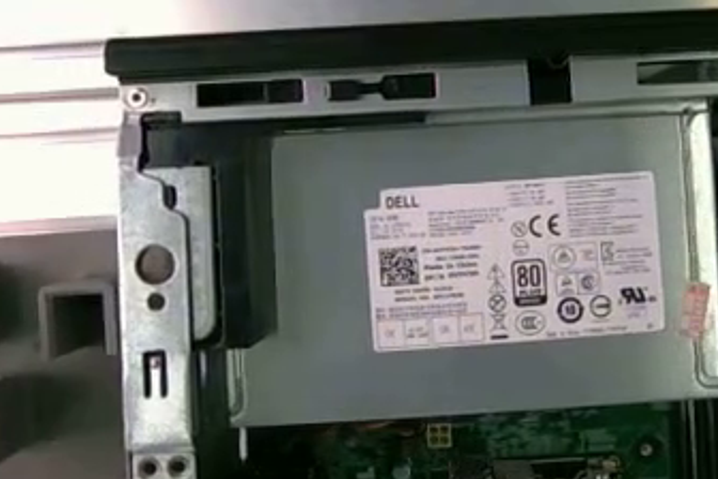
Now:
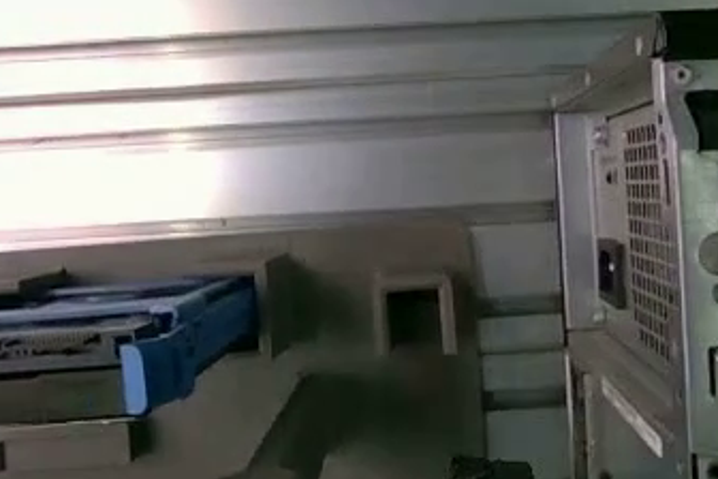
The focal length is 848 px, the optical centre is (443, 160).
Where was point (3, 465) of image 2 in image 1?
out of view
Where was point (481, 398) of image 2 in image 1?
hidden
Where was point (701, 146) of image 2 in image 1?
[143, 164]
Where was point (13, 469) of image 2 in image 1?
out of view
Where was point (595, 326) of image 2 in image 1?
hidden
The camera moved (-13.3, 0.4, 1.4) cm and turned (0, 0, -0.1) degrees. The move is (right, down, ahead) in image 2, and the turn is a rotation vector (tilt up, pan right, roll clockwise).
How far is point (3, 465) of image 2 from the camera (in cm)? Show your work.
Match in image 1: out of view, so can't triangulate
Depth ≈ 34.1 cm
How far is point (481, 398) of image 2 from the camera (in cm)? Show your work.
Match in image 1: hidden, so can't triangulate
Depth ≈ 36.2 cm
